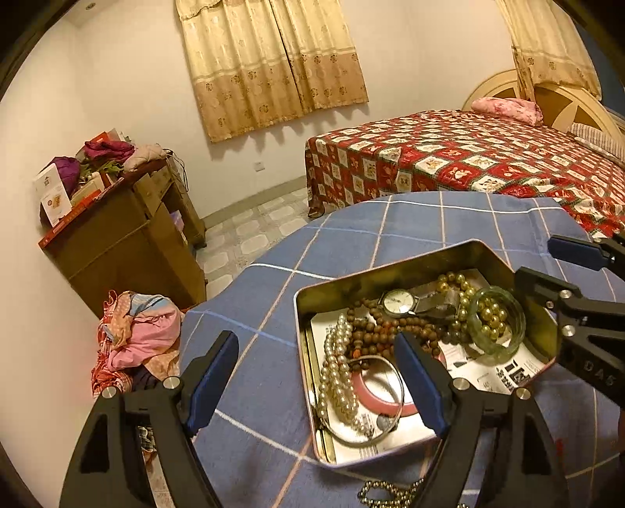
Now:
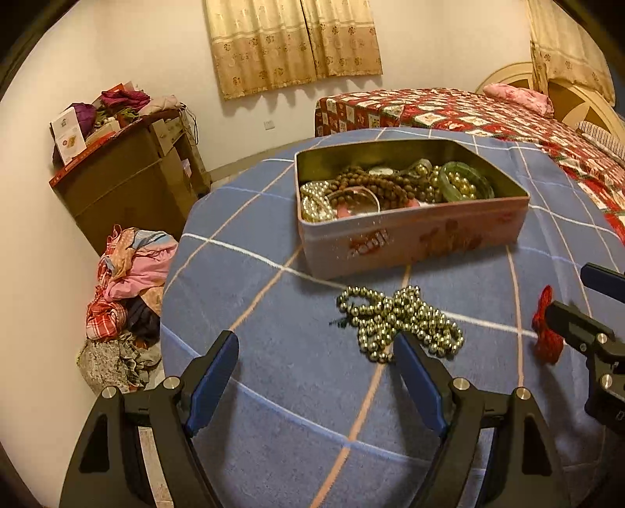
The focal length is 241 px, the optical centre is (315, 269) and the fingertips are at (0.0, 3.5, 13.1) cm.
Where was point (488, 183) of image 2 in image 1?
[520, 308]
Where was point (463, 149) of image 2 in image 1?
[491, 254]
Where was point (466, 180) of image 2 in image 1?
[497, 305]
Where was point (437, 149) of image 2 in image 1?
[461, 254]
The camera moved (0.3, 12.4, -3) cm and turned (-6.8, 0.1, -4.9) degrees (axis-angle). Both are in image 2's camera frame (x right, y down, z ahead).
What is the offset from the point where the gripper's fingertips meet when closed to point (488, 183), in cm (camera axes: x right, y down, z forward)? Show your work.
In image 1: (520, 308)
Lens distortion: too large to triangulate
Depth ≈ 19.3 cm
Right of the camera ≈ 18.2 cm
Down from the camera ≈ -9.0 cm
Offset = (right, down, depth) - fingertips = (18.2, -9.0, 19.3) - (0.0, 3.5, 13.1) = (18.2, -12.5, 6.2) cm
Between the fingers? no
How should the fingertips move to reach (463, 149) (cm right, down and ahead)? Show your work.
In image 1: (491, 254)
Lens distortion: too large to triangulate
Depth ≈ 21.9 cm
Right of the camera ≈ 17.6 cm
Down from the camera ≈ -14.2 cm
Offset = (right, down, depth) - fingertips = (17.6, -14.2, 21.9) - (0.0, 3.5, 13.1) = (17.6, -17.7, 8.8) cm
Between the fingers? no
